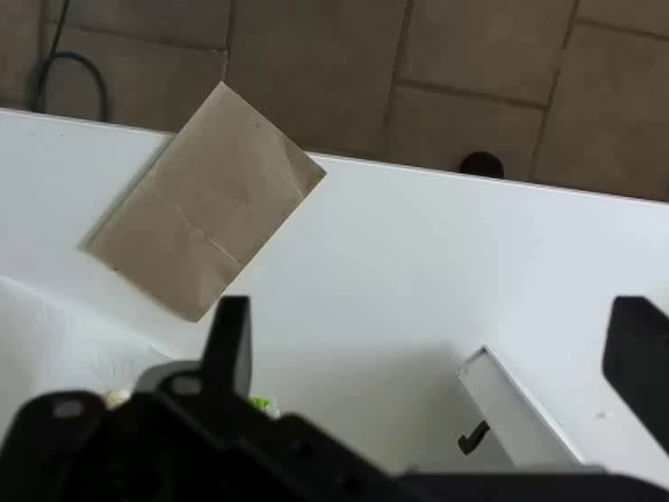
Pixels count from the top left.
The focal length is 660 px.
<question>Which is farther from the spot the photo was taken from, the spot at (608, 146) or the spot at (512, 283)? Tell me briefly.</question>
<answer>The spot at (608, 146), it's more distant.</answer>
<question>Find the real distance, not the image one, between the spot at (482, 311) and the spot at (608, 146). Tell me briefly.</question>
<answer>Straight line: 88.4 centimeters.</answer>
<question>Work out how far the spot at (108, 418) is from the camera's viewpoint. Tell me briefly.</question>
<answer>Its depth is about 10.9 centimeters.</answer>
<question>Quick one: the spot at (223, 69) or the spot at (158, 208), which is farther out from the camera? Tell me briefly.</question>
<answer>The spot at (223, 69) is farther.</answer>
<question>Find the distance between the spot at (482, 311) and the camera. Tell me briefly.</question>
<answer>Estimated at 57.6 centimeters.</answer>
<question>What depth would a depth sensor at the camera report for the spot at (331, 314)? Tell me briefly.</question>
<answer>I'd estimate 55.4 centimeters.</answer>
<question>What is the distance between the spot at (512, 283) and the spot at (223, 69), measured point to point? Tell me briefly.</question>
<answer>I get 73.9 centimeters.</answer>
